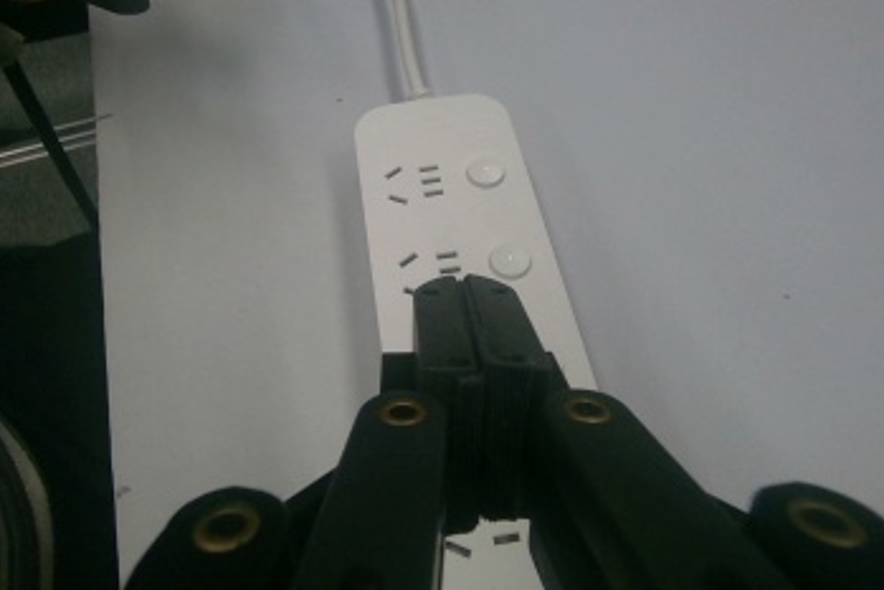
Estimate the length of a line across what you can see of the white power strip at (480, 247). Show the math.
Physical size ≈ 6.7 cm
Endpoints: (370, 261), (549, 239)
Apparent size = sqrt((549 - 370)^2 + (261 - 239)^2) = 180 px
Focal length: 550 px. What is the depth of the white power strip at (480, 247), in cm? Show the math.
Depth = focal length * physical size / apparent size = 550 * 6.7 / 180 = 20.5 cm
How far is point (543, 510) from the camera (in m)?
0.071
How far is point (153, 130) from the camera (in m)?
0.284
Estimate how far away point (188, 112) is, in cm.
29.0
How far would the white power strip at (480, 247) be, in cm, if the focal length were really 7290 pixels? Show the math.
Depth = focal length * physical size / apparent size = 7290 * 6.7 / 180 = 271.4 cm
